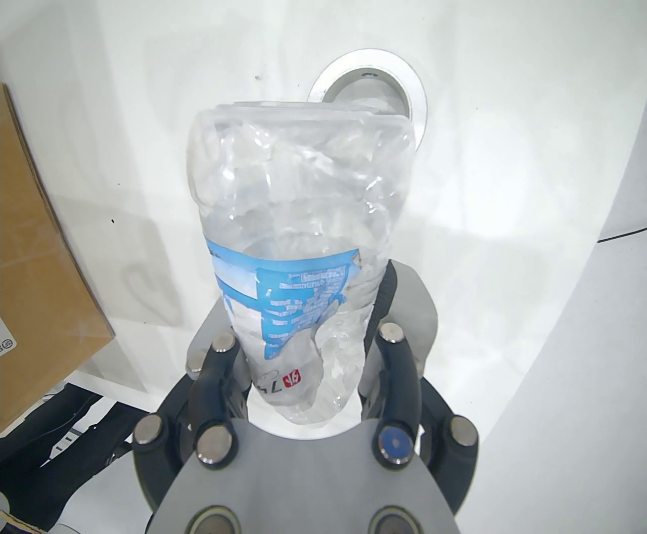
What's the camera's distance to the surface at 330,220? Tell me briefly.
The camera sees the surface at 330,220 at a depth of 6.7 cm.
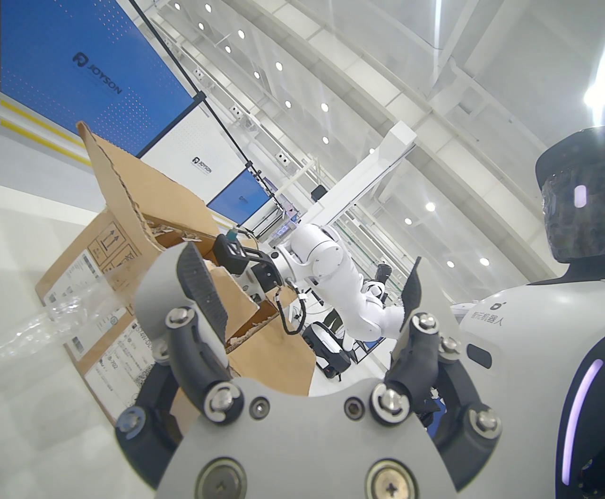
What's the camera's distance to the surface at 470,93? Tell me briefly.
The camera sees the surface at 470,93 at a depth of 391.5 cm.
